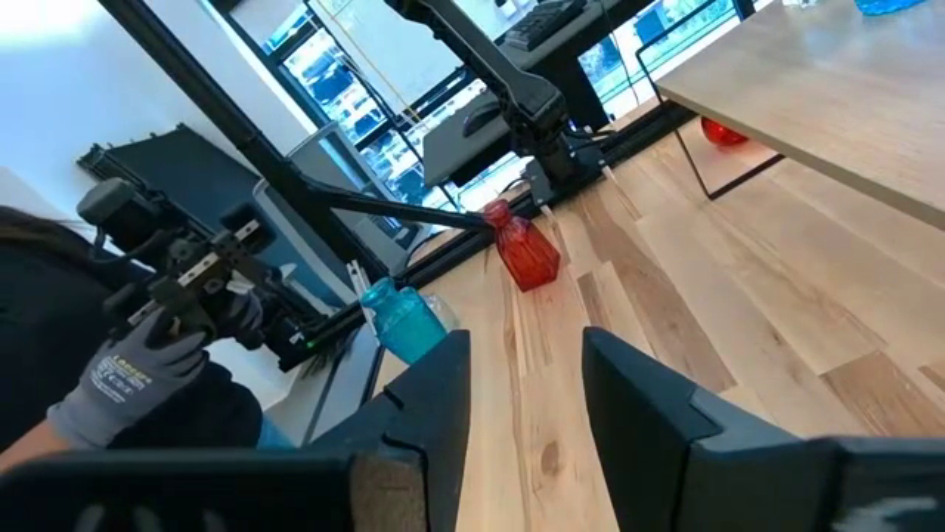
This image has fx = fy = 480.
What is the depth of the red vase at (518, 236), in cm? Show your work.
Physical size ≈ 12.0 cm
Opposite edges: (495, 199), (546, 282)
Size in the image = √((546 − 495)² + (282 − 199)²) = 97 px
Depth = focal length × physical size ÷ size in the image = 480 × 12.0 ÷ 97 = 59.4 cm
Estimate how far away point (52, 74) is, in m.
2.728
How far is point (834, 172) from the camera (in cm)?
23.0
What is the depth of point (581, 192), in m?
0.734
